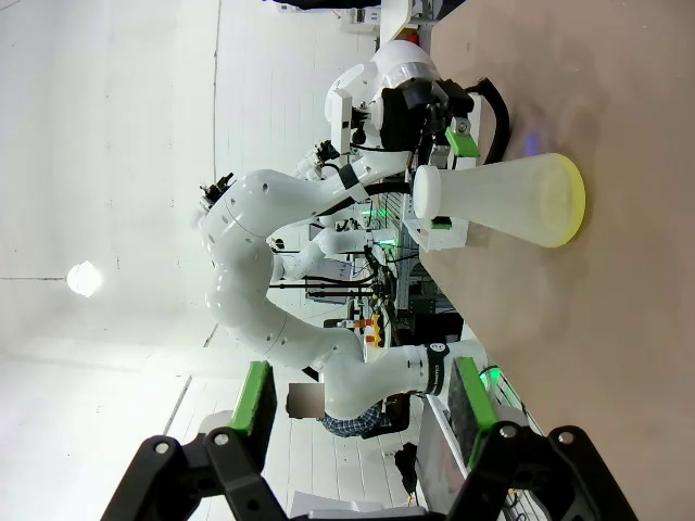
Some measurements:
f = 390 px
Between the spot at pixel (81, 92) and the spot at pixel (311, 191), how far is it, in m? 4.7 m.
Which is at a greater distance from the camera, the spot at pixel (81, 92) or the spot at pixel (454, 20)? The spot at pixel (81, 92).
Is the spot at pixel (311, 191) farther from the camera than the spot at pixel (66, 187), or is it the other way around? The spot at pixel (66, 187).
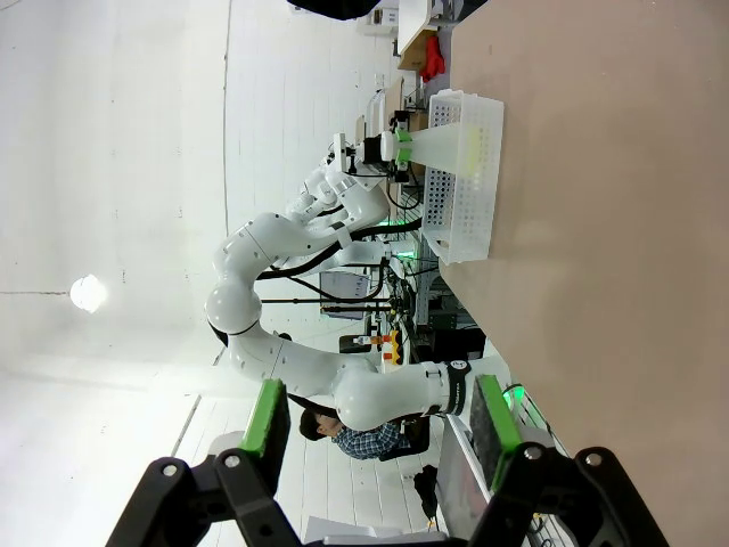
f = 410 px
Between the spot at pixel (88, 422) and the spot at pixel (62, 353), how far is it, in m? 1.4 m.
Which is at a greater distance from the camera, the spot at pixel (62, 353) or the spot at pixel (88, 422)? The spot at pixel (62, 353).
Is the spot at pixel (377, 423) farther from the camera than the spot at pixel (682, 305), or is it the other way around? The spot at pixel (377, 423).
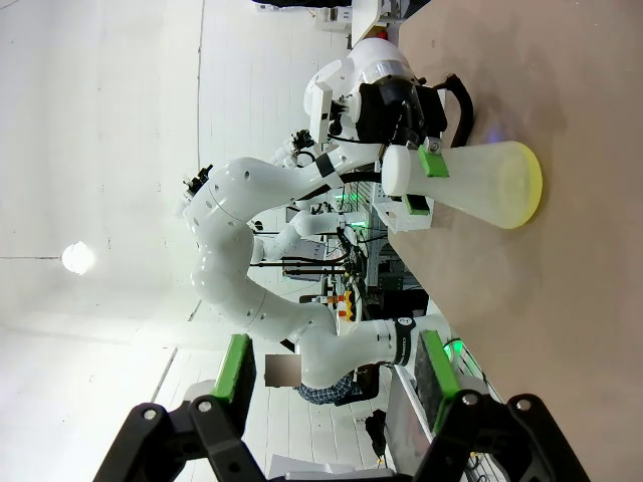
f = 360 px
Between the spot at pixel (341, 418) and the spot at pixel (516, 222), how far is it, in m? 3.0 m.
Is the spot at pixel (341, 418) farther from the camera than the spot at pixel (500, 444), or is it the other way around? The spot at pixel (341, 418).
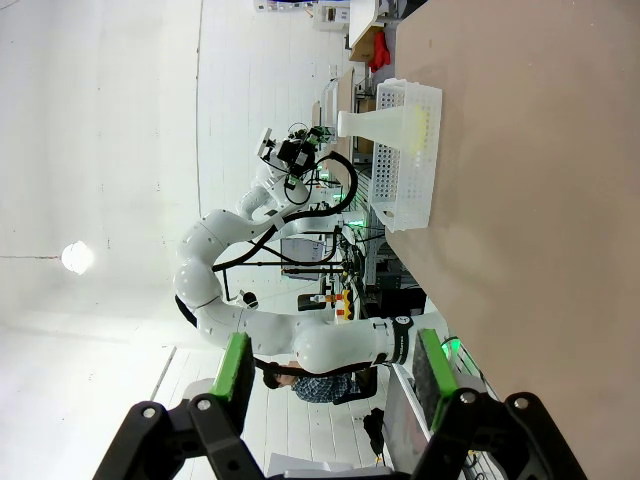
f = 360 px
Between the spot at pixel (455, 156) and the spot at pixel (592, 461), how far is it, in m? 0.5 m.
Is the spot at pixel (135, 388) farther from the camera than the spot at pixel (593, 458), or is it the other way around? The spot at pixel (135, 388).
